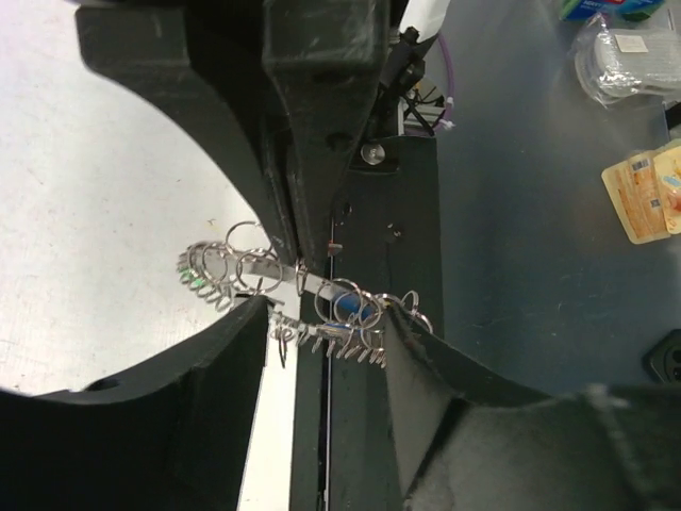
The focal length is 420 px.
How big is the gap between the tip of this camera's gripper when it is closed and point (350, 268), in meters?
0.335

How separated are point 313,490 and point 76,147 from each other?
17.70 inches

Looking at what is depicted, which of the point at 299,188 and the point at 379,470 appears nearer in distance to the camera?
the point at 299,188

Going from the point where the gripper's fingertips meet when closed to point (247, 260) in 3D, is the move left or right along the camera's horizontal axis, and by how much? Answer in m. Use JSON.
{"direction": "left", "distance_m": 0.034}

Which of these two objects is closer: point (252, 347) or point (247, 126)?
point (247, 126)

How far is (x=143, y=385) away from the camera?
0.072m

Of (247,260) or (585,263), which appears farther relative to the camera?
(585,263)

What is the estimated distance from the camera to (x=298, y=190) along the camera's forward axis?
124 mm

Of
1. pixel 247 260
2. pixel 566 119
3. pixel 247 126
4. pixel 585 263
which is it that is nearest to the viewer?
pixel 247 126

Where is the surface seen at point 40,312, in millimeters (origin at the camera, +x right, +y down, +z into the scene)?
(-301, 53, 418)

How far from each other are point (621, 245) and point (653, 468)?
2.104ft

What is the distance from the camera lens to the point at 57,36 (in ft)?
1.596

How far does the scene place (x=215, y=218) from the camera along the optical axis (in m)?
0.471

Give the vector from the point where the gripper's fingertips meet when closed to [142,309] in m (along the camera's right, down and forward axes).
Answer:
(-0.200, 0.034, 0.286)

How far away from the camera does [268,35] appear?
70 millimetres

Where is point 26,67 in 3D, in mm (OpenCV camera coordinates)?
(-356, -219, 472)

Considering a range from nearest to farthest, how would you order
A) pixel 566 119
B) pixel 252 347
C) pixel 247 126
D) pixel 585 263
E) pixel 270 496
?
pixel 247 126, pixel 252 347, pixel 270 496, pixel 585 263, pixel 566 119

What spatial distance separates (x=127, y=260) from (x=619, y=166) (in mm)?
619

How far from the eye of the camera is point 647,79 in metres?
0.558

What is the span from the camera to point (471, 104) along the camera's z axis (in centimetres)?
56.8

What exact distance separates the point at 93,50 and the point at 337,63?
0.141 ft

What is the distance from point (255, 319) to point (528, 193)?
20.45 inches

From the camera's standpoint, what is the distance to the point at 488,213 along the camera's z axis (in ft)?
1.755

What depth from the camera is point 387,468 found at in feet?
1.438

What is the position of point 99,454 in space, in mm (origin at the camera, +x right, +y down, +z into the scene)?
(-30, 24, 52)

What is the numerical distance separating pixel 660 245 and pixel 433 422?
66.4 centimetres

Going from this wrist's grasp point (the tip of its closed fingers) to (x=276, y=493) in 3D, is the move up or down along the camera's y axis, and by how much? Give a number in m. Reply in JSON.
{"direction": "down", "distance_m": 0.218}
